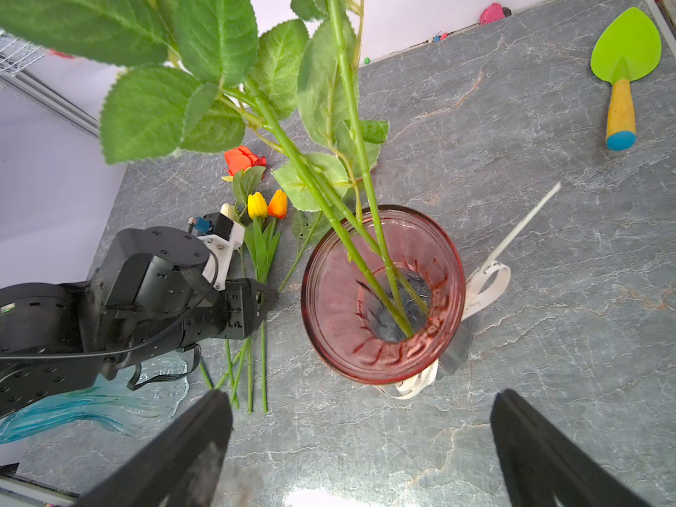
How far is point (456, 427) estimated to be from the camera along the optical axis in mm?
305

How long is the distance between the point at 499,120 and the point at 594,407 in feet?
1.139

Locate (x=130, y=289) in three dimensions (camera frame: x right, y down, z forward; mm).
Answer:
(-156, 25, 230)

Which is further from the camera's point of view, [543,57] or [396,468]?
[543,57]

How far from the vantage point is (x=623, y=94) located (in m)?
0.315

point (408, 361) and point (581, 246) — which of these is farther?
point (581, 246)

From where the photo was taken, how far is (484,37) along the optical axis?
453mm

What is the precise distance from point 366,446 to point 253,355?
20.2 centimetres

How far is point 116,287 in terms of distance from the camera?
22.3 centimetres

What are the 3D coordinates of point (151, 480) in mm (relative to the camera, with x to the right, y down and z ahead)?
(-40, 46, 66)

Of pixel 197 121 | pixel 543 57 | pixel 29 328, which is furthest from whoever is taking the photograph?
pixel 543 57

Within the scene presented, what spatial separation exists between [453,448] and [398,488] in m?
0.073

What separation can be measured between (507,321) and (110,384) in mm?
505

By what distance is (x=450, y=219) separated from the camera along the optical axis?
0.381 metres

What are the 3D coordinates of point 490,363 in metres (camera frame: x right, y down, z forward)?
(0.172, 0.113, 0.309)

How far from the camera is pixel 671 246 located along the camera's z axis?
0.890 ft

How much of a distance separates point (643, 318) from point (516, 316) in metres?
0.113

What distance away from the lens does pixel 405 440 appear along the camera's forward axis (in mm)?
322

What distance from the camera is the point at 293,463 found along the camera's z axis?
1.206 feet

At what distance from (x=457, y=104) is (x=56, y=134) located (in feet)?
3.003

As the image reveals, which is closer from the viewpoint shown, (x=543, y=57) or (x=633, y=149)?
(x=633, y=149)

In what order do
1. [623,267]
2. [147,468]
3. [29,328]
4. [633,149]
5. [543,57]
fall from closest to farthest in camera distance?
1. [147,468]
2. [29,328]
3. [623,267]
4. [633,149]
5. [543,57]

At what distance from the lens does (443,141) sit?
422 mm
